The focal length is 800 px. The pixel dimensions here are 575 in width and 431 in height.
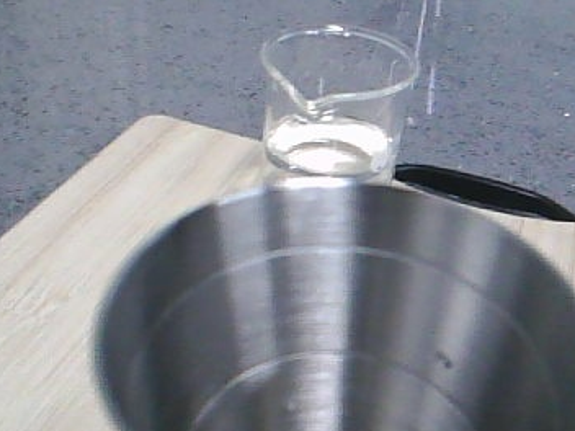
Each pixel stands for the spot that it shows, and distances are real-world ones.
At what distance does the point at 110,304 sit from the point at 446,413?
1.85 inches

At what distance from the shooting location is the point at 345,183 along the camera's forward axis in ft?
0.322

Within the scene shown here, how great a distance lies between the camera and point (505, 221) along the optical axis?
292 millimetres

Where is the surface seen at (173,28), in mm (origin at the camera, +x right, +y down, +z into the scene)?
(-63, -104, 451)

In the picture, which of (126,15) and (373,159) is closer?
(373,159)

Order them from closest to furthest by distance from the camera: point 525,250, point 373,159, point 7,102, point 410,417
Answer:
point 525,250
point 410,417
point 373,159
point 7,102

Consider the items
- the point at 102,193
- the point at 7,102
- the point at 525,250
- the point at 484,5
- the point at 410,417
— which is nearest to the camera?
the point at 525,250

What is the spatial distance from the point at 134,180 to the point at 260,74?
13.6 cm

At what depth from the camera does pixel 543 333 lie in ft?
0.286

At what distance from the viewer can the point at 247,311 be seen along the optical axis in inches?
4.11

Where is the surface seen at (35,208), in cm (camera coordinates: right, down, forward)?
(-9.4, -0.3, 30.9)

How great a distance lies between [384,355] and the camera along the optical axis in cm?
10.6

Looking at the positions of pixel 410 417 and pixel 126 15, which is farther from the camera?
pixel 126 15

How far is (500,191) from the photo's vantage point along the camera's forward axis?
31.9 cm

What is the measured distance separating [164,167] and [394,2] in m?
0.260

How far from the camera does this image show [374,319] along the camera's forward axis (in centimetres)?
10.5

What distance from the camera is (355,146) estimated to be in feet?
0.863

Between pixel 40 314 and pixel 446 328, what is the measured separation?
16.6 centimetres

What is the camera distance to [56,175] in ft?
1.071

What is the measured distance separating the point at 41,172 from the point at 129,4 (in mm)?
180

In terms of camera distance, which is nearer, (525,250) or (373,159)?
(525,250)

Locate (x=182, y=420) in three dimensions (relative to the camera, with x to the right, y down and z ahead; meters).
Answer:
(-0.013, 0.025, 0.098)

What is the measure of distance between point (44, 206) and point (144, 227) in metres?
0.036
